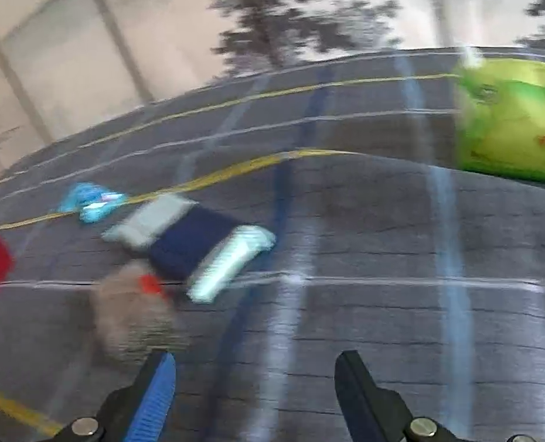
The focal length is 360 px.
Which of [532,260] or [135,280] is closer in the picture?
[532,260]

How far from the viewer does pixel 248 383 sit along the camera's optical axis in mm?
144

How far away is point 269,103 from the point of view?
0.425m

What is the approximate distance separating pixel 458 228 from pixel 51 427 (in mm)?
244

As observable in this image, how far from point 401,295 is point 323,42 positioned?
93.7 centimetres

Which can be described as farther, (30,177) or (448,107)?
(30,177)

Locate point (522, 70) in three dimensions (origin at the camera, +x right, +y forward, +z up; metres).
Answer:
(0.165, 0.181, 0.104)

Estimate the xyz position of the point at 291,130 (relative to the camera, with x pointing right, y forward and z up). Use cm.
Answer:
(1.9, 33.9, 8.8)

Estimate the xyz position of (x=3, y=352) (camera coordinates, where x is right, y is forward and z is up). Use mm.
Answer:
(-208, 207, -96)

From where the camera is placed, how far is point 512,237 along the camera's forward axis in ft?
0.502

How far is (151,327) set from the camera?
0.158 meters

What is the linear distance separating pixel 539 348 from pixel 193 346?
16.4 centimetres

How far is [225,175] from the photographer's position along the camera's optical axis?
0.918ft

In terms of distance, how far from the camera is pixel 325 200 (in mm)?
219

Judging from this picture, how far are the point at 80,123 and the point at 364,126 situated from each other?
1.263m

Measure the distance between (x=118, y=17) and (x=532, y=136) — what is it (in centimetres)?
118.2

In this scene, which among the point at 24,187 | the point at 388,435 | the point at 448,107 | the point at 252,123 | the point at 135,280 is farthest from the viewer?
the point at 24,187

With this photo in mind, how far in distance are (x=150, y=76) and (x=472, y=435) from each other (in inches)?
48.78

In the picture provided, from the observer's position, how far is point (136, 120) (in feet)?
1.883

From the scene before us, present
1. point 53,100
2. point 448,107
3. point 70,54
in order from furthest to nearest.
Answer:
point 53,100, point 70,54, point 448,107

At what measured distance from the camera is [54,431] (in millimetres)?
143

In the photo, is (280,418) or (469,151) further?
(469,151)

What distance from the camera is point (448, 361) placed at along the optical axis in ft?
0.408
